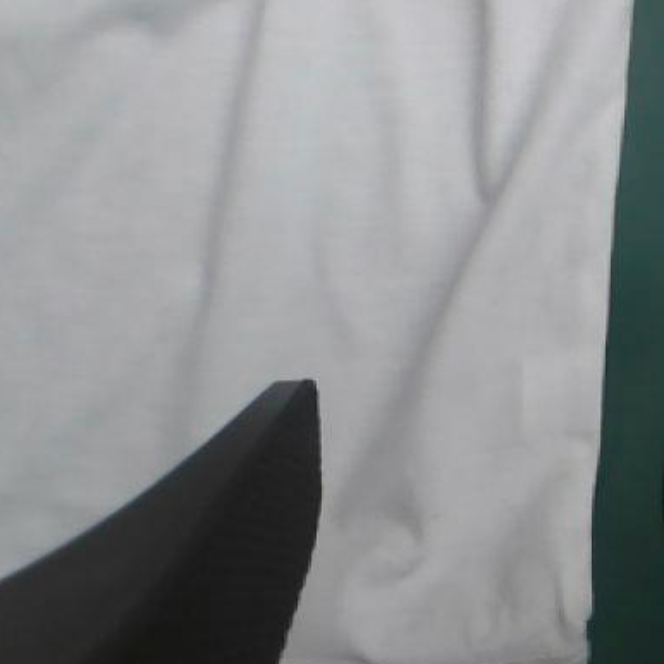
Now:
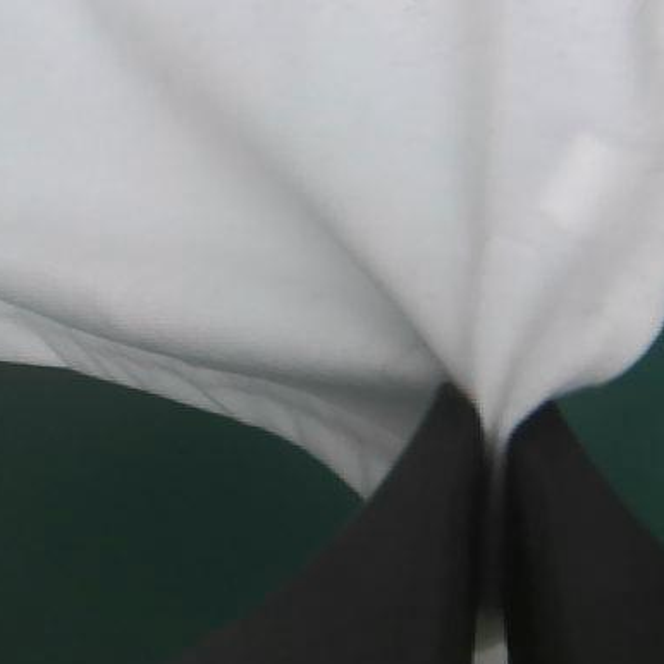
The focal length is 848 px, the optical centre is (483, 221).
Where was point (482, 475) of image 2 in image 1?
on the gripper
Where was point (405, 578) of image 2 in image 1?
on the gripper
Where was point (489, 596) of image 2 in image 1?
on the gripper
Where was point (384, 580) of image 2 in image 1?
on the gripper
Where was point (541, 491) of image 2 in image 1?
on the gripper
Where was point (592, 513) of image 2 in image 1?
on the gripper
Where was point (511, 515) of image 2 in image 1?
on the gripper
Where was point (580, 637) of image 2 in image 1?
on the gripper
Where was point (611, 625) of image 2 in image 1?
on the gripper
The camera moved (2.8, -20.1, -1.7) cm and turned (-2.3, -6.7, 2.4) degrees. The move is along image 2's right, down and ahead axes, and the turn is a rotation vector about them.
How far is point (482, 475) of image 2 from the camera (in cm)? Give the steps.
Same point in image 1: it moves with the camera, so can't triangulate
Depth by eye ≈ 10.3 cm
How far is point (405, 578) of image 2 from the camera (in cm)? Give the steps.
Same point in image 1: it moves with the camera, so can't triangulate
Depth by eye ≈ 7.3 cm
